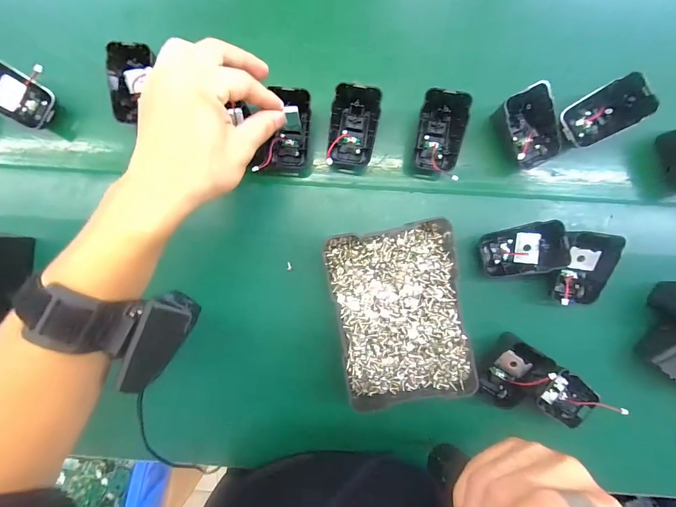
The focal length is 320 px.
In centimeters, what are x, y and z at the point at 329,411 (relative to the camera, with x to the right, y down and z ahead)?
(-0.9, 16.8, 33.9)

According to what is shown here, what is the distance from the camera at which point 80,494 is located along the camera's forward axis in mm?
646

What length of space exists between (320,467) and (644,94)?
0.447 meters

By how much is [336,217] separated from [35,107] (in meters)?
0.320

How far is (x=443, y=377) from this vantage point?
0.964 feet

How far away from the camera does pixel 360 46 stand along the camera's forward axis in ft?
1.431

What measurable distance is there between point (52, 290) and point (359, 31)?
0.443 metres

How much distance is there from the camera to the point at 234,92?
214 mm

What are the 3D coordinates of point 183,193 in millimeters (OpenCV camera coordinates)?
(-97, -38, 202)

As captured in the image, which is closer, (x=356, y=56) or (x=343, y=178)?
(x=343, y=178)

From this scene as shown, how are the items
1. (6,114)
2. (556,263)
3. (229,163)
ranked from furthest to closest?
(6,114) → (556,263) → (229,163)

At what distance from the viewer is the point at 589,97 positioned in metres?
0.297

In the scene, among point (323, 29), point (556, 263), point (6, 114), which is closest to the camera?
point (556, 263)

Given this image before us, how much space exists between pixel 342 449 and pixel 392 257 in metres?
0.204

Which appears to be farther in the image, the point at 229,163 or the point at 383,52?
the point at 383,52

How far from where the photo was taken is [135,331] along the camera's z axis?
0.209 m

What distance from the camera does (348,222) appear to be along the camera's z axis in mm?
336

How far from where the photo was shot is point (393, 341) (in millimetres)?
290

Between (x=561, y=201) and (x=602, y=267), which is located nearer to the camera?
(x=602, y=267)

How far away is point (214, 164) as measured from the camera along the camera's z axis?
210 millimetres

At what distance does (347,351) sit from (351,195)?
0.502 feet

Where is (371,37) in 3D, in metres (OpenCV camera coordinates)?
(0.045, -0.290, 0.429)

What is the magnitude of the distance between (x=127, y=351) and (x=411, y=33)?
473 mm
